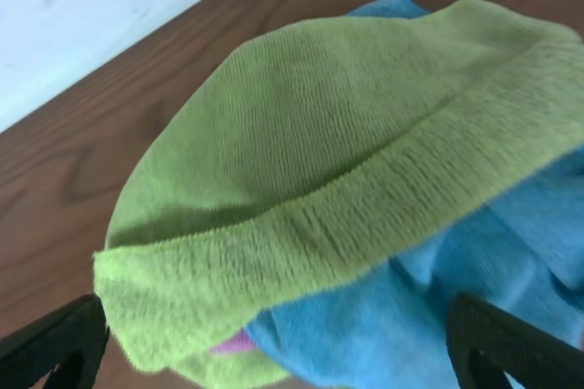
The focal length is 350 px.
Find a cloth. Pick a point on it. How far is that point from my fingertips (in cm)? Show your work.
Where the fingertips would meet: at (268, 321), depth ≈ 9.5 cm
Cloth: at (365, 122), depth ≈ 15.9 cm
Forward = object depth - fingertip depth = 15.9 - 9.5 = 6.4 cm
Right of the fingertips ≈ 4.4 cm
Down from the fingertips ≈ -6.7 cm
Total distance = √(forward² + right² + down²) = √(6.4² + 4.4² + (-6.7)²) = 10.3 cm
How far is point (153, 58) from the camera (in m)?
0.306
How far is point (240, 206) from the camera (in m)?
0.167
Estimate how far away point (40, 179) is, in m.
0.310
